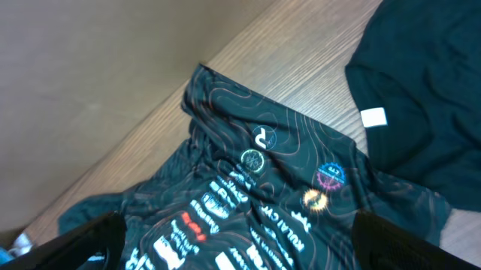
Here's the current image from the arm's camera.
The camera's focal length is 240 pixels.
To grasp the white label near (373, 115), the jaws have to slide right.
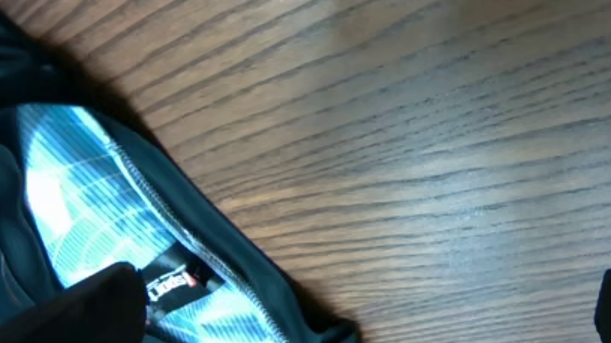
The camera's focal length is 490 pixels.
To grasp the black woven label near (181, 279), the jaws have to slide left.
